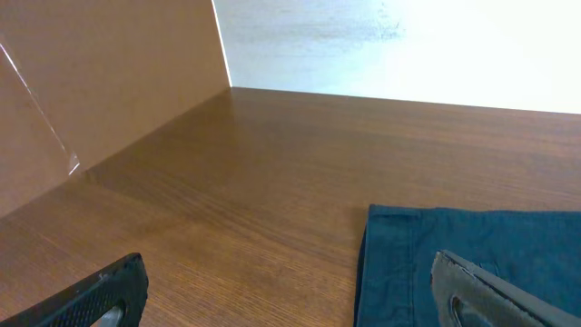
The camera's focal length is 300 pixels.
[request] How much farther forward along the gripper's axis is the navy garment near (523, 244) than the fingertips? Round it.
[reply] Roughly 14 centimeters
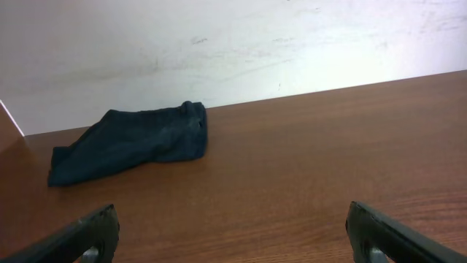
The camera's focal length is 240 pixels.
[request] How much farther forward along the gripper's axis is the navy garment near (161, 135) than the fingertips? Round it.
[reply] Roughly 34 centimeters
